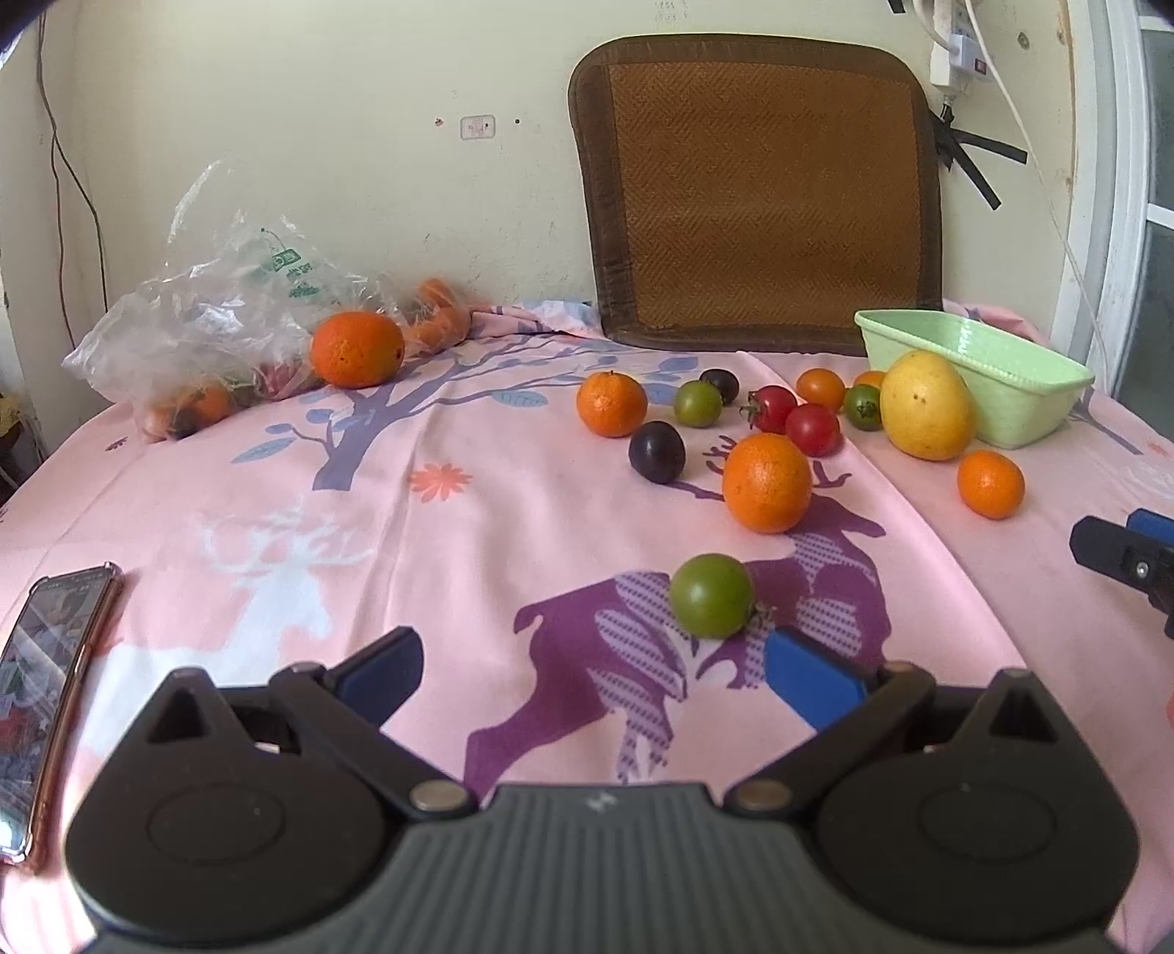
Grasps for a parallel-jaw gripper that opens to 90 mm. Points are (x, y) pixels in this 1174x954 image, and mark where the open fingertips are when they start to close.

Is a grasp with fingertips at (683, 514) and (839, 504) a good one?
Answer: Yes

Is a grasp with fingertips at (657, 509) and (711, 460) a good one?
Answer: No

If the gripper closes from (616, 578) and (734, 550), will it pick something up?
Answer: No

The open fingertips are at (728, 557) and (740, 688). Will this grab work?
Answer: Yes

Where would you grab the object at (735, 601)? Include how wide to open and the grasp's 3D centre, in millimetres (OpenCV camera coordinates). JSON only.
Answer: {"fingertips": [[623, 583], [795, 655]], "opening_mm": 66, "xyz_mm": [35, 38, 179]}

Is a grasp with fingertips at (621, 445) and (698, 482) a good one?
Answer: Yes

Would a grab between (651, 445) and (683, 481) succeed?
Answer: Yes

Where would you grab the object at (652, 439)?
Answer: [[609, 462], [707, 466]]

